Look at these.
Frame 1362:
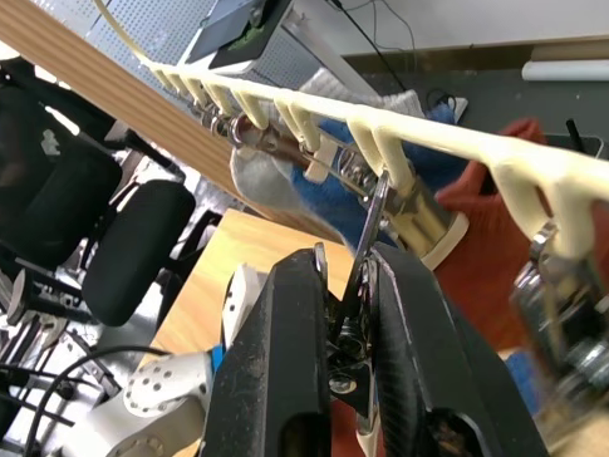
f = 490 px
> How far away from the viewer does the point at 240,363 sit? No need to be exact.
Approximately 7 cm.
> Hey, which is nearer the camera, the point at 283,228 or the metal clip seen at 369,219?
The metal clip seen at 369,219.
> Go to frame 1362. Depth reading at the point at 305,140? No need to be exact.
Approximately 15 cm.
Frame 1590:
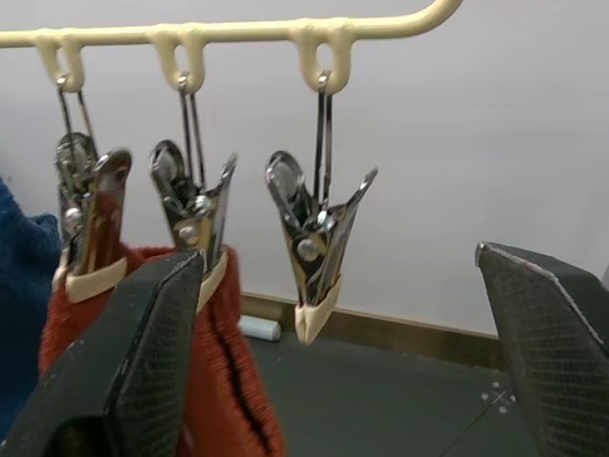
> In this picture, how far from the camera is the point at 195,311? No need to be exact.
Approximately 10 cm.
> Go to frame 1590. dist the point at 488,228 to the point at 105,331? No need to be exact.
Approximately 80 cm.
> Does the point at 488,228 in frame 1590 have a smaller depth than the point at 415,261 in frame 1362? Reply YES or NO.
NO.
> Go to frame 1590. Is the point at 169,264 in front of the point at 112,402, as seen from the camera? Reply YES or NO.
NO.
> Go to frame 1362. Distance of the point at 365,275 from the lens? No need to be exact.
Approximately 9 cm.
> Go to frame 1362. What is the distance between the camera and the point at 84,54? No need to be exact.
Approximately 35 cm.
